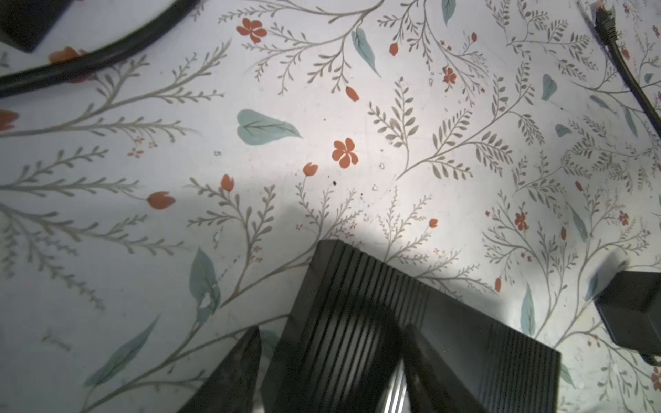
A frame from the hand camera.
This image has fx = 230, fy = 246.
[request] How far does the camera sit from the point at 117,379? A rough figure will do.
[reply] 3 inches.
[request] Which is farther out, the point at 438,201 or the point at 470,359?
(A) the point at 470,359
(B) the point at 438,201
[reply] B
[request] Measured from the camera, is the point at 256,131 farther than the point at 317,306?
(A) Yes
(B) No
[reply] A
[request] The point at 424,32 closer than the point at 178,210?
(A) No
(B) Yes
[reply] A
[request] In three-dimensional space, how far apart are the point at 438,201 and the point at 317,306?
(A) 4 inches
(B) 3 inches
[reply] A
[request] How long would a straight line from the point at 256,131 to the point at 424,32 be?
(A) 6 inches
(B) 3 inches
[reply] A
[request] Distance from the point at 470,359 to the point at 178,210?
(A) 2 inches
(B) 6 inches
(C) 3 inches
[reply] B
